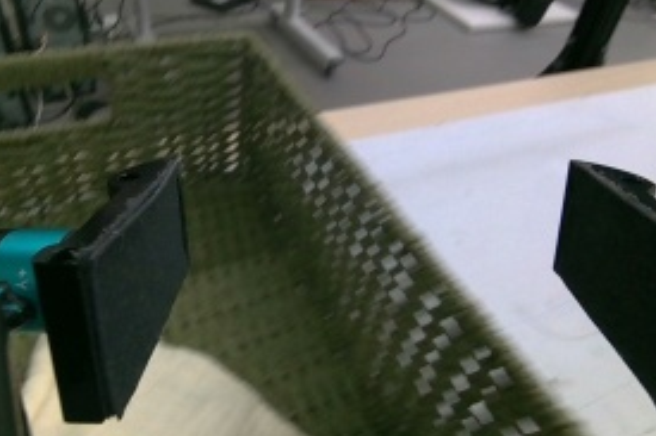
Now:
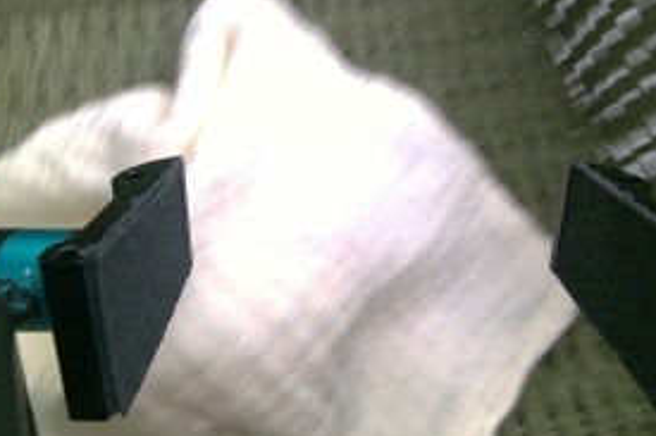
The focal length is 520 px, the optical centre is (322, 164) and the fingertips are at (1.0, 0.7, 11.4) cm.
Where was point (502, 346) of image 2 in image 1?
out of view
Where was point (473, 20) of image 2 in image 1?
[257, 288]
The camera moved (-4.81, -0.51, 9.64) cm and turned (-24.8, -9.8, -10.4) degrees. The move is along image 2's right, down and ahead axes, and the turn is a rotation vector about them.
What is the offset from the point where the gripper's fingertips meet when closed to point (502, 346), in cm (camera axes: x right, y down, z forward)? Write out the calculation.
Same point in image 1: out of view, so can't triangulate
Depth by eye ≈ 16.2 cm
Right of the camera = (x - centre x) × depth / focal length = (502 - 322) × 16.2 / 520 = 5.6 cm
Down from the camera = (y - centre y) × depth / focal length = (346 - 164) × 16.2 / 520 = 5.7 cm
Offset = (right, down, depth) - fingertips = (5.6, 5.7, 16.2) - (1.0, 0.7, 11.4) = (4.6, 5.0, 4.8) cm
Between the fingers? no
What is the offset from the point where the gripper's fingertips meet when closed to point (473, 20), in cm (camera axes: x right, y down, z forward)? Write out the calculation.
Same point in image 1: (257, 288)
Lens distortion: small
Without the rotation = (257, 288) rotated by (24.8, 9.8, 10.4) degrees = (347, 54)
Parallax in x = 347 - 473 = -126 px
Pixels from centre = 347 - 322 = 25 px
Depth = (focal length × move right - pixels from centre × move ahead) / parallax = (520 × (-4.81) - 25 × 9.64) / (-126) = (-2501.2 - 241) / (-126) = -2742.2 / (-126) = 21.8 cm
Right of the camera = (x - centre x) × depth / focal length = (473 - 322) × 21.8 / 520 = 6.3 cm
Down from the camera = (y - centre y) × depth / focal length = (20 - 164) × 21.8 / 520 = -6.0 cm
Offset = (right, down, depth) - fingertips = (6.3, -6.0, 21.8) - (1.0, 0.7, 11.4) = (5.3, -6.7, 10.4) cm
Between the fingers? no
